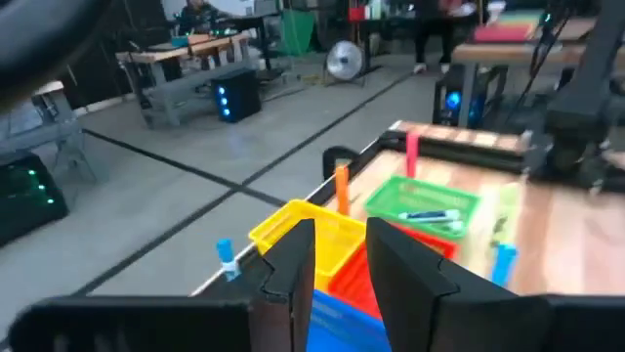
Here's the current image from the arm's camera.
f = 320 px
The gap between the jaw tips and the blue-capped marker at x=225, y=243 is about 29.0 centimeters.
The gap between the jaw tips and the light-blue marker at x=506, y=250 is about 27.9 centimeters.
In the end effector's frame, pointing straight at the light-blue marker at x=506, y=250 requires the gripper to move down.
